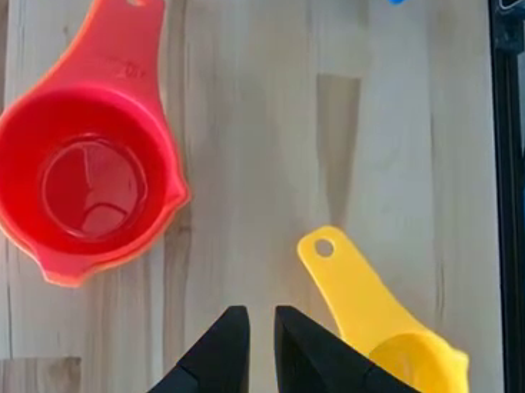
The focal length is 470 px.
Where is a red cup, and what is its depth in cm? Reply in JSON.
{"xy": [85, 180], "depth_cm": 24.4}
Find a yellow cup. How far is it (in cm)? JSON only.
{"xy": [385, 337], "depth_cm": 24.6}
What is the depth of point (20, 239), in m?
0.192
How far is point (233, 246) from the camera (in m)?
0.272
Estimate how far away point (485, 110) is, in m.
0.319
